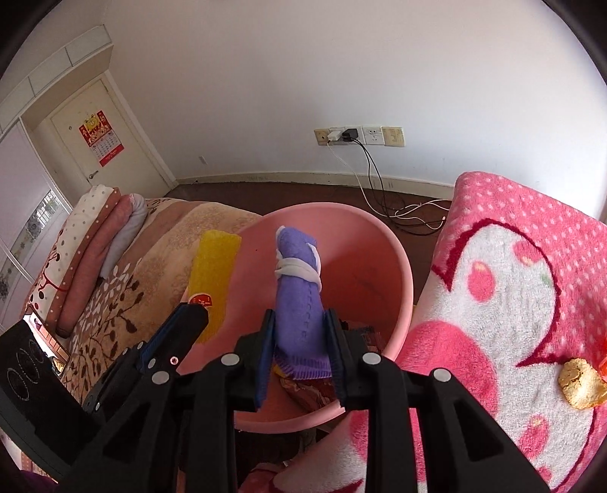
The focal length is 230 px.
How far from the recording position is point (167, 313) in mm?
264

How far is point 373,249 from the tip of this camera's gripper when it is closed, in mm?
108

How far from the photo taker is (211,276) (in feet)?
0.457

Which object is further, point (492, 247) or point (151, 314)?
point (151, 314)

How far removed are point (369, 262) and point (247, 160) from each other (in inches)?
59.18

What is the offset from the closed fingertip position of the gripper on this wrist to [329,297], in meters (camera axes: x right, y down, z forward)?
(0.037, 0.020, 0.198)

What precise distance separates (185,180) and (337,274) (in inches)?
106.53

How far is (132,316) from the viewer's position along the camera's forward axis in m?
0.258

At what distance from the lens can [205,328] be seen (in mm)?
136

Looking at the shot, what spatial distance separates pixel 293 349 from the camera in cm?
9.9

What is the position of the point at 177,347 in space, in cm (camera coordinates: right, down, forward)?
(-7.0, 5.1, 11.2)

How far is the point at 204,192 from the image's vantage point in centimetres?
197.2

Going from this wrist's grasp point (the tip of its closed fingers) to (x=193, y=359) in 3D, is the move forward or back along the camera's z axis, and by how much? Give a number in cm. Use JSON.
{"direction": "forward", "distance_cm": 6.2}

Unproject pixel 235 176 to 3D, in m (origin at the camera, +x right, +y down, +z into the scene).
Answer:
(-0.530, -0.643, 1.723)

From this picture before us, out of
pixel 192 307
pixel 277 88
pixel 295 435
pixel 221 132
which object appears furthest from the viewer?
pixel 221 132

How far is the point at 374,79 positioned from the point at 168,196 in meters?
2.737

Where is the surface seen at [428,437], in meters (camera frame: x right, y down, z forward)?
(0.039, 0.056, 0.049)

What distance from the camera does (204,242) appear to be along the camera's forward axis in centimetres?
13.6

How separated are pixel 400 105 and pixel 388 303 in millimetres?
778

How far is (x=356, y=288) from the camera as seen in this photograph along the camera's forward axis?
0.287 metres

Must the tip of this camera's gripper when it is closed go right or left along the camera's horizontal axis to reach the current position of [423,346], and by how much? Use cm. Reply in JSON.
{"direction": "right", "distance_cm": 7.6}

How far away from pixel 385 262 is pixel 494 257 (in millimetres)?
98

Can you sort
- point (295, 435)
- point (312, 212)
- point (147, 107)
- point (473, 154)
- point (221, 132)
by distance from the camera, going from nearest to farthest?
point (312, 212) < point (295, 435) < point (473, 154) < point (221, 132) < point (147, 107)

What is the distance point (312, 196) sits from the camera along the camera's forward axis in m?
1.217

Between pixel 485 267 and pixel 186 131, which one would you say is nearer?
pixel 485 267

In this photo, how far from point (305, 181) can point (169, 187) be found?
2.279m

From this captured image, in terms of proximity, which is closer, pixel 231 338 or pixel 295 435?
pixel 231 338
